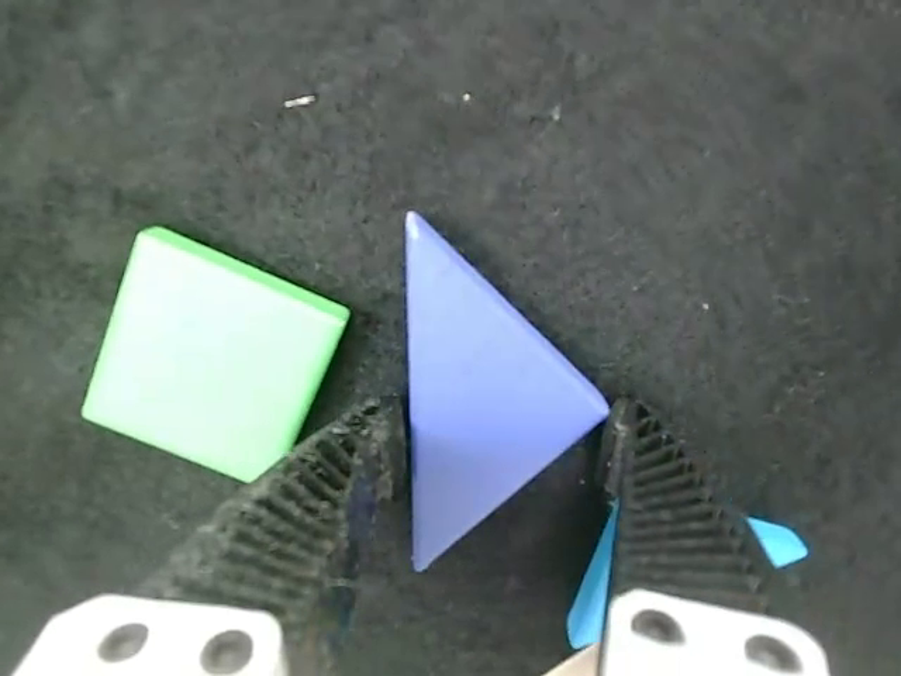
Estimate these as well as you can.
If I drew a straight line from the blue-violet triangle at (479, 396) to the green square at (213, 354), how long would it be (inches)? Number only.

1.8

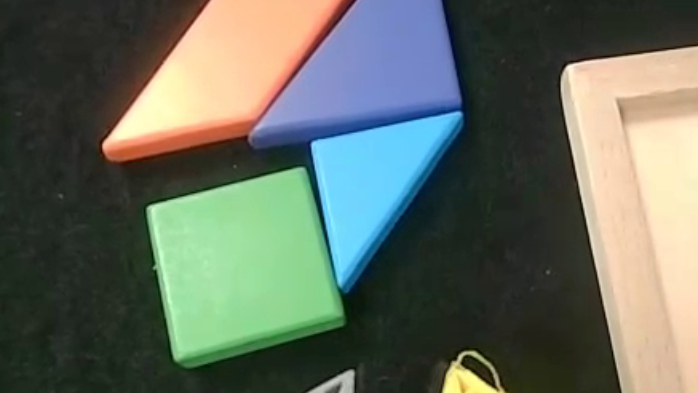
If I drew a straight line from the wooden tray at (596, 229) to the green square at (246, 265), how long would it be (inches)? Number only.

2.9

